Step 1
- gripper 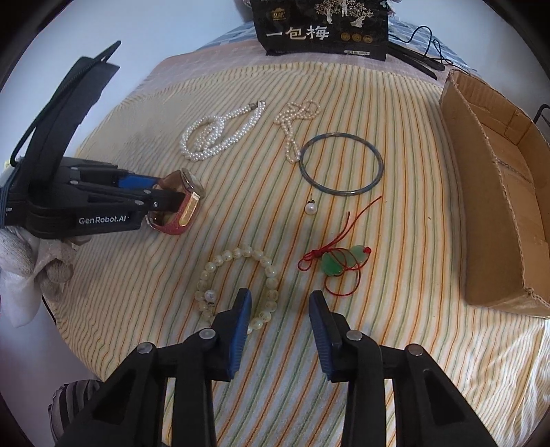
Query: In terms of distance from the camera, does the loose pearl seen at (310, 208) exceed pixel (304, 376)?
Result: yep
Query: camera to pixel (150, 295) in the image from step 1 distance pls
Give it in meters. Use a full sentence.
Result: Looking through the camera, pixel (150, 295) in the image from step 1 is about 0.147 metres away.
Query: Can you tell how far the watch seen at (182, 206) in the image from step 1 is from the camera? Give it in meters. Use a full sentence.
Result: In camera coordinates, the watch seen at (182, 206) in the image from step 1 has a depth of 0.154 metres.
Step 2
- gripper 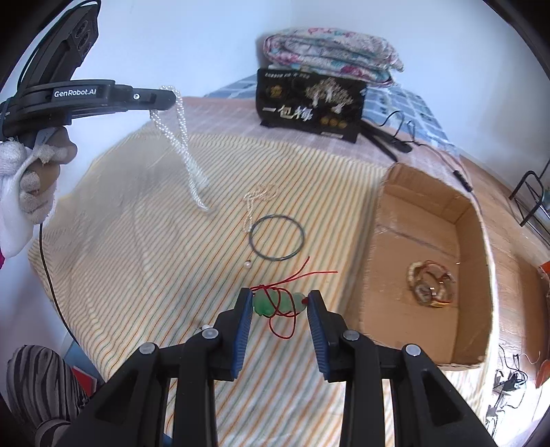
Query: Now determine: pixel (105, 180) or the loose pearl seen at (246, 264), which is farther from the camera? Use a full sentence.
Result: Looking at pixel (105, 180) and the loose pearl seen at (246, 264), the one further back is pixel (105, 180).
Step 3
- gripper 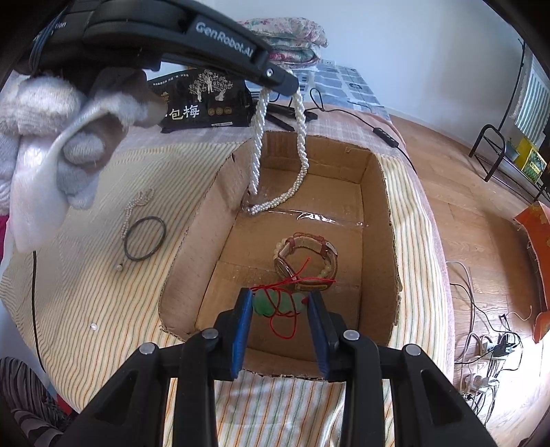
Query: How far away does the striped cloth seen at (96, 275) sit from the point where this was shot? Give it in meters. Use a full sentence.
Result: The image puts the striped cloth seen at (96, 275) at a depth of 0.211 metres.
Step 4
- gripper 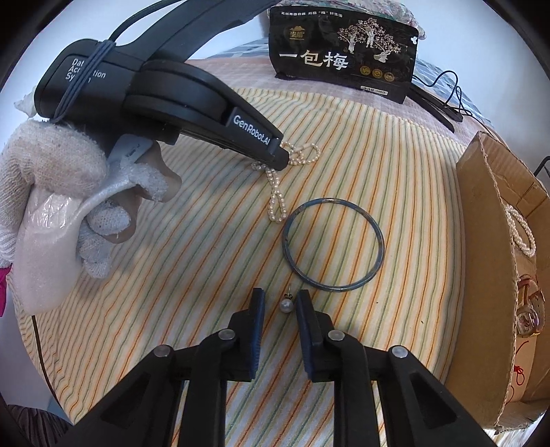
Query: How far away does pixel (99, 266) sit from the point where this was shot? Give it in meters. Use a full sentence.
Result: The estimated depth of pixel (99, 266) from the camera is 0.085 metres.
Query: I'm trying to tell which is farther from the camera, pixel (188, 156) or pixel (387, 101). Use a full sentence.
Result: Of pixel (188, 156) and pixel (387, 101), the more distant from the viewpoint is pixel (387, 101).
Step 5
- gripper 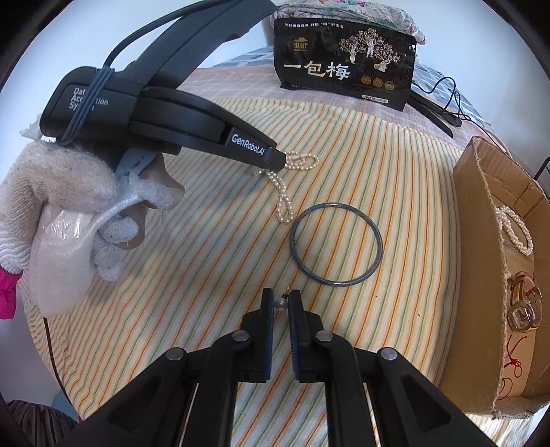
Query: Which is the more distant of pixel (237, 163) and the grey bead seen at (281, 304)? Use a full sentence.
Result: Between pixel (237, 163) and the grey bead seen at (281, 304), the more distant from the lens is pixel (237, 163).
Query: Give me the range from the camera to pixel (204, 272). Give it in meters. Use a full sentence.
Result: Pixel (204, 272) lies at roughly 0.149 metres from the camera.
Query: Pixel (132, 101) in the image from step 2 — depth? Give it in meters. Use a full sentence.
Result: The depth of pixel (132, 101) in the image from step 2 is 0.112 metres.
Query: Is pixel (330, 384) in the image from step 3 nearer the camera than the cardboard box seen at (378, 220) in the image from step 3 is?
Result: yep
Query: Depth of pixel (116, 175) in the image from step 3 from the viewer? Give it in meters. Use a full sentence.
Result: The camera is separated from pixel (116, 175) in the image from step 3 by 0.328 metres.
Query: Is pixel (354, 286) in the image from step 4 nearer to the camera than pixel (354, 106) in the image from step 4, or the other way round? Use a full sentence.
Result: The nearer to the camera, of pixel (354, 106) in the image from step 4 and pixel (354, 286) in the image from step 4, is pixel (354, 286) in the image from step 4.
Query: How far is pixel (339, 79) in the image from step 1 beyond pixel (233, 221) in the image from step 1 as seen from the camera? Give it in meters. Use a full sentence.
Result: Pixel (339, 79) in the image from step 1 sits deeper in the scene than pixel (233, 221) in the image from step 1, by 0.056 metres.
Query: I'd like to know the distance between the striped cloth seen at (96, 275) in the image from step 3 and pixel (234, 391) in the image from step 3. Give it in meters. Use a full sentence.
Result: The 3D distance between the striped cloth seen at (96, 275) in the image from step 3 and pixel (234, 391) in the image from step 3 comes to 0.235 metres.
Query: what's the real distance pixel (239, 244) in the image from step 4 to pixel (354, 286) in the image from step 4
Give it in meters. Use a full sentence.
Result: In the real scene, pixel (239, 244) in the image from step 4 and pixel (354, 286) in the image from step 4 are separated by 0.080 metres, point to point.
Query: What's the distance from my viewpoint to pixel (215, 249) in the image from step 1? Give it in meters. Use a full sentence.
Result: The camera sees pixel (215, 249) in the image from step 1 at a depth of 0.152 metres.
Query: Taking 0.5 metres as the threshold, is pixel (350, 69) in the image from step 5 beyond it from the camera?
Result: nope
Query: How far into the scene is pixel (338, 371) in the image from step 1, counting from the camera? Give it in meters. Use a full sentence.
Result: The scene depth at pixel (338, 371) in the image from step 1 is 0.063 metres.
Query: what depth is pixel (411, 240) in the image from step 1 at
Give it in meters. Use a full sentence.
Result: The z-distance from the camera to pixel (411, 240) in the image from step 1 is 0.126 metres.
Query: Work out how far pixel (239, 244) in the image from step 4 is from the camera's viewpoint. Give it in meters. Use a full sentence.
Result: Measured from the camera, pixel (239, 244) in the image from step 4 is 0.142 metres away.
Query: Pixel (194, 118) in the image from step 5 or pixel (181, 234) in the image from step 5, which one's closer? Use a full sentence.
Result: Of pixel (181, 234) in the image from step 5 and pixel (194, 118) in the image from step 5, the camera is closer to pixel (194, 118) in the image from step 5.
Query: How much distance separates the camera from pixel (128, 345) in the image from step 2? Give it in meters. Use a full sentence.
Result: The estimated depth of pixel (128, 345) in the image from step 2 from the camera is 0.184 metres.
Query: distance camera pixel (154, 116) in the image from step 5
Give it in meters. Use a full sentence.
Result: Measured from the camera, pixel (154, 116) in the image from step 5 is 0.056 metres away.
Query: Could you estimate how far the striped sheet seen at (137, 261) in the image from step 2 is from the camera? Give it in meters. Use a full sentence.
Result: The scene depth at the striped sheet seen at (137, 261) in the image from step 2 is 0.248 metres.
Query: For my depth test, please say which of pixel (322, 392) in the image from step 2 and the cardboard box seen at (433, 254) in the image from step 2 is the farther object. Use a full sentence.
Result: Between pixel (322, 392) in the image from step 2 and the cardboard box seen at (433, 254) in the image from step 2, the object deeper in the scene is the cardboard box seen at (433, 254) in the image from step 2.
